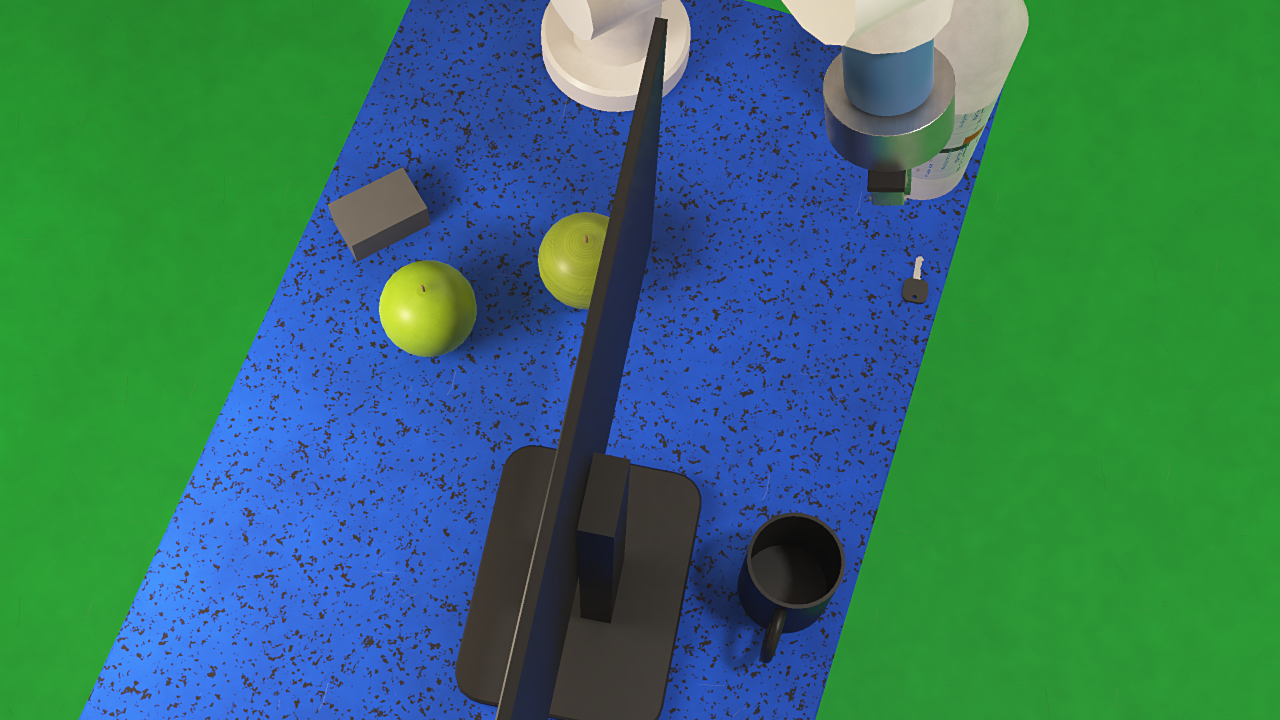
**Question:** Let me know the depth of the key at (915, 286). [m] Digits only.
**Answer:** 1.45

**Question:** Find the depth of the block at (379, 214). [m] Digits only.
**Answer:** 1.43

**Question:** Find the distance between the mug at (789, 575) and the camera. [m] Digits only.
**Answer:** 1.35

**Question:** Quick one: depth of pixel (418, 325)? [m] Digits only.
**Answer:** 1.36

